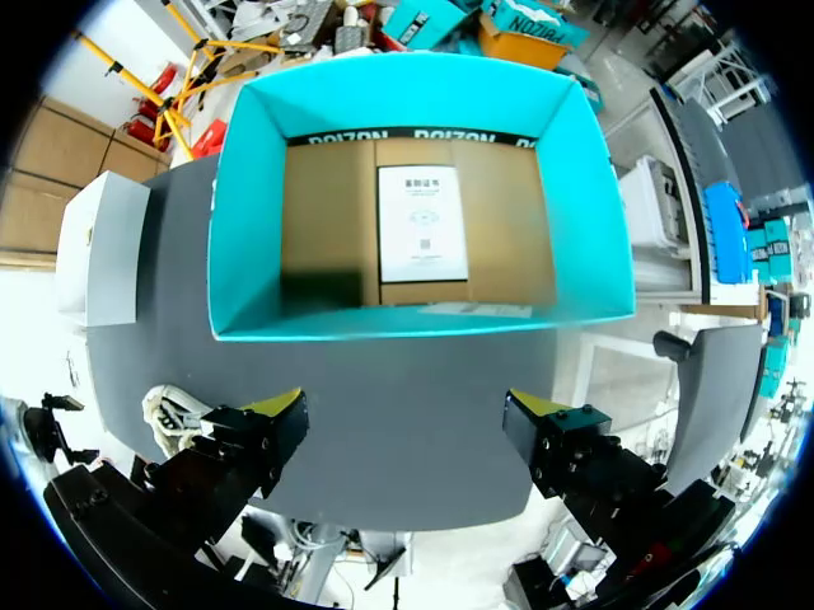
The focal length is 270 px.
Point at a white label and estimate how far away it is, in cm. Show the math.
Location: (422, 240)
Edges: (380, 224), (464, 222)
Apparent span = sqrt((464 - 380)^2 + (224 - 222)^2) = 84 px
True span: about 11.2 cm
Depth = focal length * true span / apparent span = 270 * 11.2 / 84 = 36.0 cm
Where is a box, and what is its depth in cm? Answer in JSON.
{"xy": [286, 120], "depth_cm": 27.5}
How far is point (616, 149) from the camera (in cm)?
30.2
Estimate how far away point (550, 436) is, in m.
0.067
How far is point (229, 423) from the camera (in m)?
0.062
